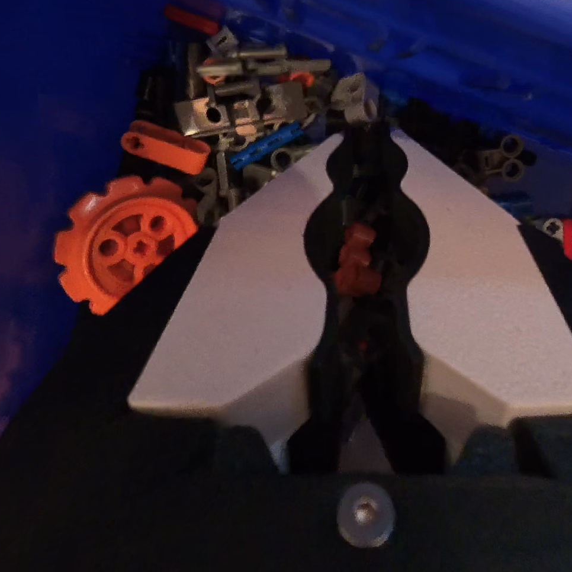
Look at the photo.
Report the depth value at pixel [119, 218]. Answer in millimeters. Digits only.
139
Find the distance between pixel [165, 516] and the camera. Answer in millimeters. Digits only.
58
how far away is pixel [543, 341] from the camera in this shot
Answer in millimeters. Digits only.
69
Give the depth of pixel [14, 54] relative to the camera. Answer in millimeters. Digits only.
92
I'd like to know the distance between pixel [165, 516] and pixel [119, 218]. Answer in millimeters. Digits only.
97
Along the viewing direction, how far away is pixel [136, 522] in millimeters? Digits only.
59
Depth reading at pixel [259, 263] in millimeters? Digits only.
89
